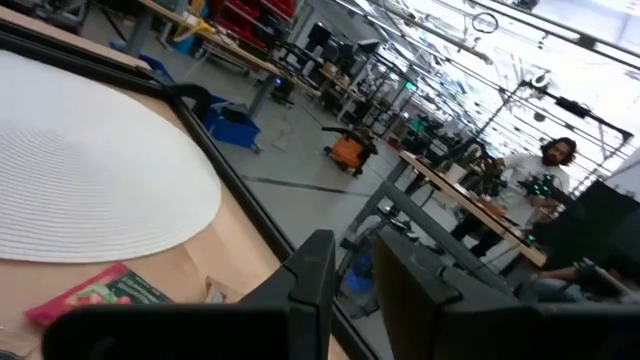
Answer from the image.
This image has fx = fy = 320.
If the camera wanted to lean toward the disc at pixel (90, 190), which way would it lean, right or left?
Left.

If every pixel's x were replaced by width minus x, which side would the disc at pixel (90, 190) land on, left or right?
Right.

